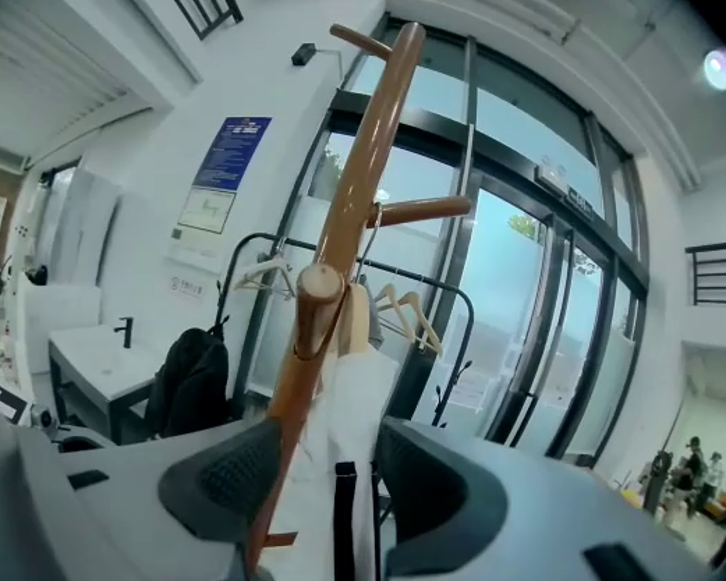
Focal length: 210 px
[request] Where along the depth axis is the point at (x=493, y=213), counting from the camera, in mm?
[reply] 1287
[request] Where along the depth axis is the point at (x=393, y=213), counting from the camera, in mm?
[reply] 161
[request] Where along the depth axis is the point at (x=244, y=127), counting from the camera, in mm?
[reply] 868
